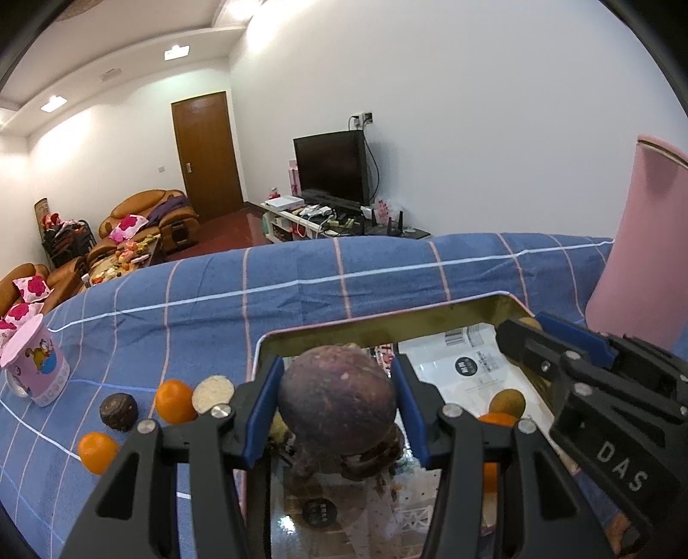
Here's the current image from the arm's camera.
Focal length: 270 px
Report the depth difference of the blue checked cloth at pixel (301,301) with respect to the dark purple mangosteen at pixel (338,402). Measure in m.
0.137 m
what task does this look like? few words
Moving round items into or out of a container
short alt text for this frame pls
Gripper holding a purple fruit-like object over a tray
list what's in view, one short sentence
A gripper holding a dark purple round item, a gold-rimmed tray, small orange and brown round items, pink containers, a blue striped cloth, a TV, armchairs and a door.
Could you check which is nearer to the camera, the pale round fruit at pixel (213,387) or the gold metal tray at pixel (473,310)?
The pale round fruit
